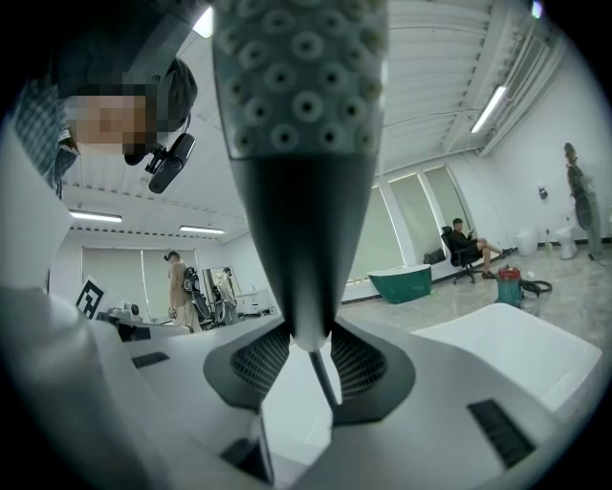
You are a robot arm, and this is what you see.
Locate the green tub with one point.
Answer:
x=406, y=282
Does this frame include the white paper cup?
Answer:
Nope.
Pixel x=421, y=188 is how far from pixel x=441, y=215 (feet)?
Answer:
~2.7 ft.
